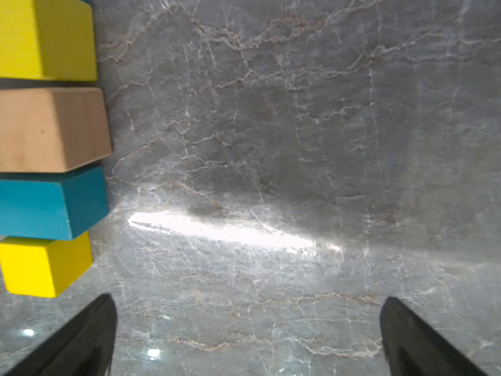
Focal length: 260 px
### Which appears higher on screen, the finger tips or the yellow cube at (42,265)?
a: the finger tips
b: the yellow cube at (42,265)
b: the yellow cube at (42,265)

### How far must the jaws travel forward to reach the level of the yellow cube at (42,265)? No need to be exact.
1 in.

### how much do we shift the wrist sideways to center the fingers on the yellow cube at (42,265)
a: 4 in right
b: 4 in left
b: 4 in left

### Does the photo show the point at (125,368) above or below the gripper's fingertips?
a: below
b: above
a: below

